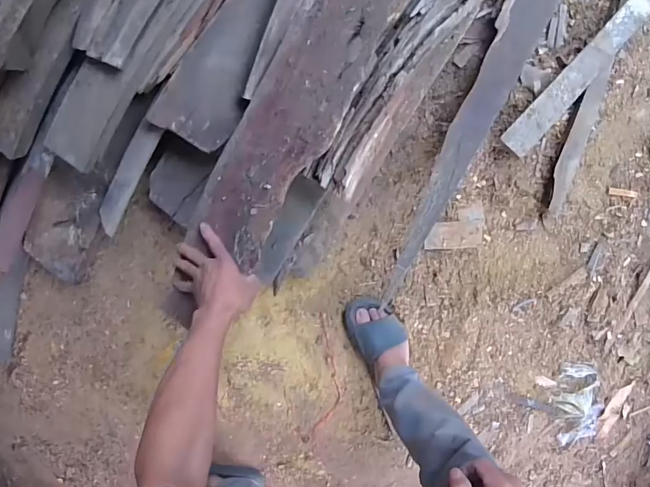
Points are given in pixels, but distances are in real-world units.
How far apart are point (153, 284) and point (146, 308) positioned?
2.12 inches

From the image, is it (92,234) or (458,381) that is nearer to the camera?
(92,234)

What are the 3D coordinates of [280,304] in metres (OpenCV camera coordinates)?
(-0.095, 0.128, 0.912)

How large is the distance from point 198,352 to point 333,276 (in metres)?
0.476

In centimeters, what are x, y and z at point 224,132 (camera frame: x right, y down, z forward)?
(-16.9, -18.0, 68.3)

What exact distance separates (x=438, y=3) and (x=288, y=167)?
0.382 m

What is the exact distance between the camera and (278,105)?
0.625 meters

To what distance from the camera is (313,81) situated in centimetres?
61.6

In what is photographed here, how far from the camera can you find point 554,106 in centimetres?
79.8

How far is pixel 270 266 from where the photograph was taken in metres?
0.815

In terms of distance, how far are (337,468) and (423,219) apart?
2.256 feet

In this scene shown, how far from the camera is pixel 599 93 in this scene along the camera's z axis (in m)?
0.804

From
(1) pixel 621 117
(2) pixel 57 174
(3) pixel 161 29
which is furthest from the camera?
(1) pixel 621 117

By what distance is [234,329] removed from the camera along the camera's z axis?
3.006ft

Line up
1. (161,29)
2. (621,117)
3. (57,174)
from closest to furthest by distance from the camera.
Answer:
1. (161,29)
2. (57,174)
3. (621,117)

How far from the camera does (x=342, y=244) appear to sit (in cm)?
89.3

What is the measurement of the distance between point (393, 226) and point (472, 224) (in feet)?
0.560

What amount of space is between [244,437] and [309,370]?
0.257 m

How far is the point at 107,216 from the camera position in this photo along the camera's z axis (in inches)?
28.02

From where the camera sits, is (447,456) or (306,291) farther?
(306,291)

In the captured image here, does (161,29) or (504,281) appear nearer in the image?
(161,29)

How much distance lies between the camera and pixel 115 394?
3.045ft

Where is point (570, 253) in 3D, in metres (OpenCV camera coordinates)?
(0.585, 0.026, 0.923)
